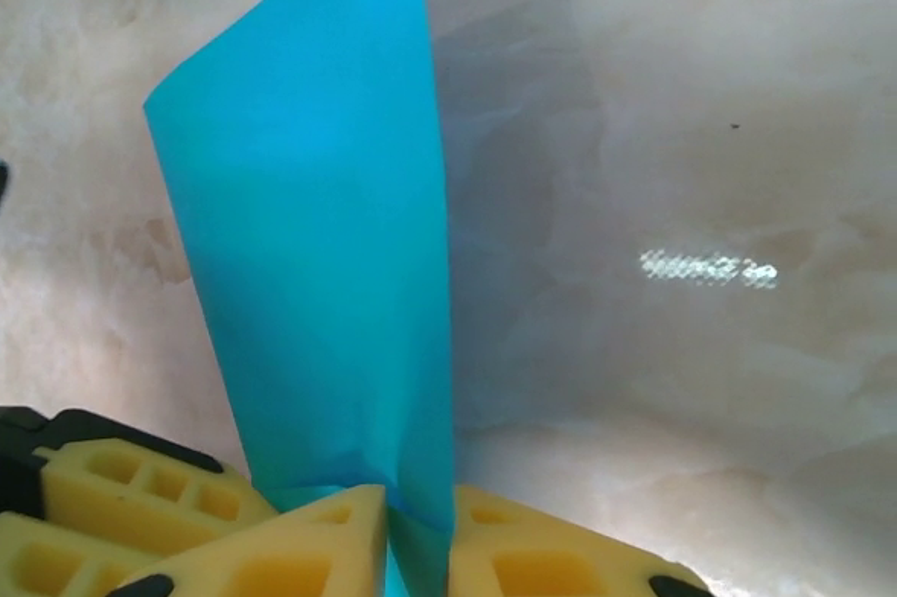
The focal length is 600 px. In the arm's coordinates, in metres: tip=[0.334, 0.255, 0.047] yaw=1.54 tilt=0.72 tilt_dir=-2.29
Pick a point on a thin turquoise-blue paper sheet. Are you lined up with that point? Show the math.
Thin turquoise-blue paper sheet: pixel (296, 128)
Going straight down, the gripper lands at: (517, 452)
Error right in the picture ≈ -0.043 m
Error up in the picture ≈ 0.070 m
Picture right, in the arm's axes = (cos(yaw), sin(yaw)) = (cos(1.54), sin(1.54)) = (0.031, 1.000)
Picture up, in the arm's axes = (-sin(yaw), cos(yaw)) = (-1.000, 0.031)
Move = error right × picture right + error up × picture up = -0.043 × (0.031, 1.000) + 0.070 × (-1.000, 0.031) = (-0.071, -0.041) m
New position = tip + move = (0.334, 0.255) + (-0.071, -0.041) = (0.263, 0.214) m
Distance to move = √((-0.071)² + (-0.041)²) = 0.082 m
Lined up (within 0.02 m)? 0.082 ≥ 0.02, so no
